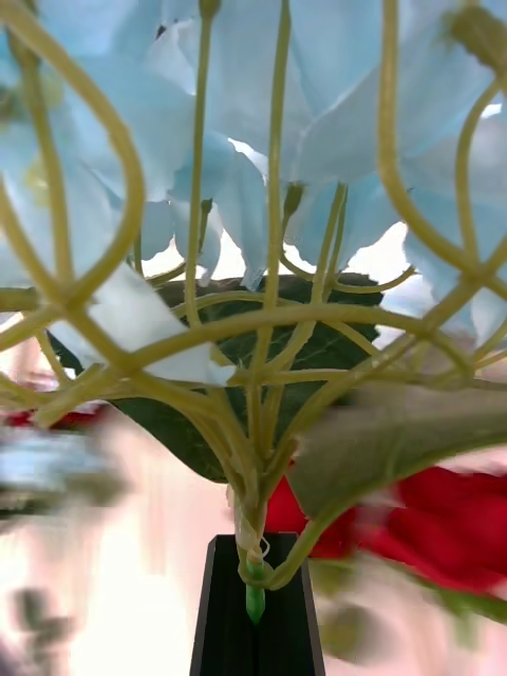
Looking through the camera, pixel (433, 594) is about 253 mm away.
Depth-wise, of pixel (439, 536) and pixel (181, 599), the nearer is pixel (439, 536).
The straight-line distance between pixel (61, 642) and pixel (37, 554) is 114 mm.
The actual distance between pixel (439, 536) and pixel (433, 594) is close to 80 mm.
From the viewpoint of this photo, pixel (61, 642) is 485 mm away.
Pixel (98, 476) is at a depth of 487 mm.
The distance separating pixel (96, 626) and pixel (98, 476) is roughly 158 mm.
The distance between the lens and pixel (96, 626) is 450 mm.
